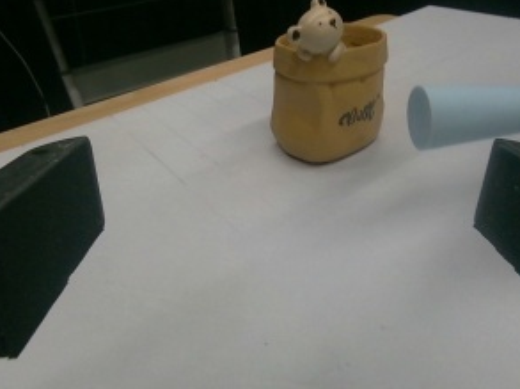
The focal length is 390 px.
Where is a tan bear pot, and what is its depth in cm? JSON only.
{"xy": [329, 100], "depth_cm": 24.5}
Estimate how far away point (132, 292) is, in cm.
19.2
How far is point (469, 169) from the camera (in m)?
0.254
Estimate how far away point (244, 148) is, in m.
0.302
